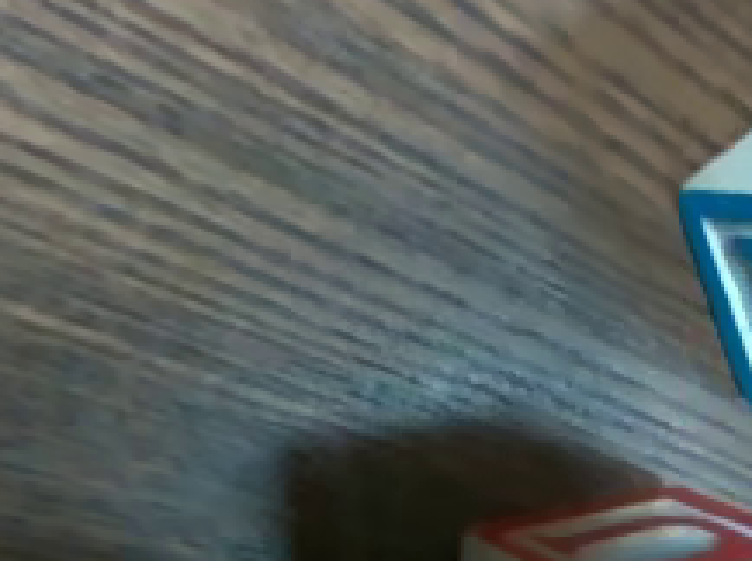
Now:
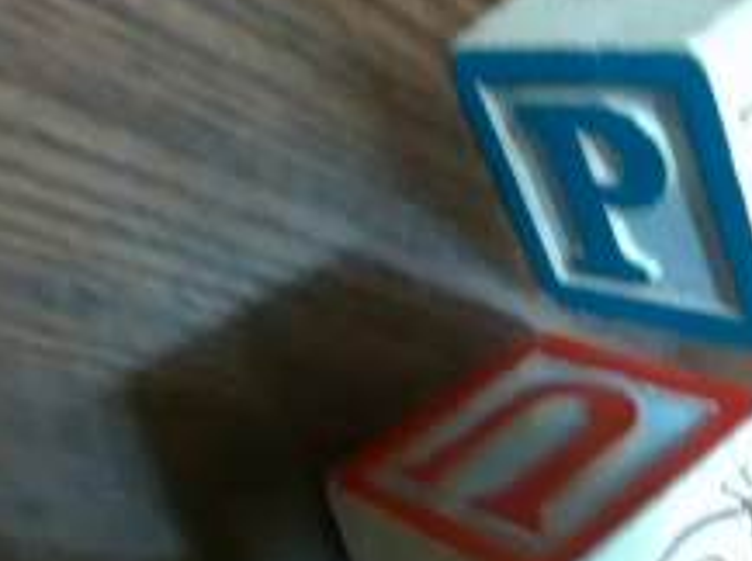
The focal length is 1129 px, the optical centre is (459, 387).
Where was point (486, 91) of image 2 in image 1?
[710, 225]
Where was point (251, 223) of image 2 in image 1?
[513, 333]
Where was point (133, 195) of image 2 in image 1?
[427, 309]
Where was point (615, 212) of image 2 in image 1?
out of view
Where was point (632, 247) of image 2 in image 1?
out of view
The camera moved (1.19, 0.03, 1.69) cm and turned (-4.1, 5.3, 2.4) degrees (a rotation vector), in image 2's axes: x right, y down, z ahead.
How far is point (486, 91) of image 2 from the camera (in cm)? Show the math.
Match in image 1: (710, 225)
Lens distortion: small
Without the rotation = (710, 225) rotated by (4.1, -5.3, -2.4) degrees = (596, 137)
Parallax in x = 596 - 486 = 110 px
Pixels from centre = 596 - 459 = 137 px
Depth = (focal length * move right - pixels from centre * move ahead) / parallax = (1129 * 1.19 - 137 * 1.69) / 110 = (1343.51 - 231.53) / 110 = 1111.98 / 110 = 10.1 cm
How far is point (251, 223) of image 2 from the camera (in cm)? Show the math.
Match in image 1: (513, 333)
Lens distortion: small
Without the rotation = (513, 333) rotated by (4.1, -5.3, -2.4) degrees = (404, 252)
Parallax in x = 404 - 251 = 153 px
Pixels from centre = 404 - 459 = -55 px
Depth = (focal length * move right - pixels from centre * move ahead) / parallax = (1129 * 1.19 - (-55) * 1.69) / 153 = (1343.51 - (-92.95)) / 153 = 1436.46 / 153 = 9.4 cm
